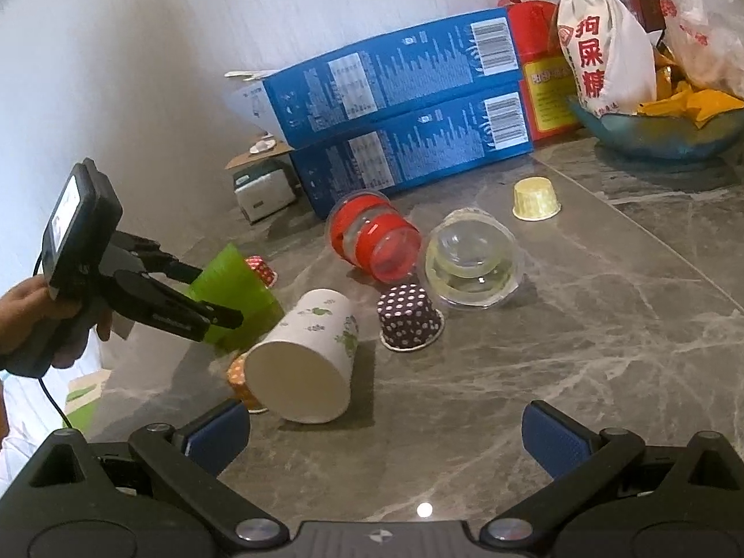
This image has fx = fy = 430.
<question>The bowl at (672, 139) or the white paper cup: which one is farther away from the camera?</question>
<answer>The bowl</answer>
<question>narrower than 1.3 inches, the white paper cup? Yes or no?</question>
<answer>No</answer>
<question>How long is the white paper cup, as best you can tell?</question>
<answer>3.6 inches</answer>
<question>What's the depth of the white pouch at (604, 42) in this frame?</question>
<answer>13.9 inches</answer>
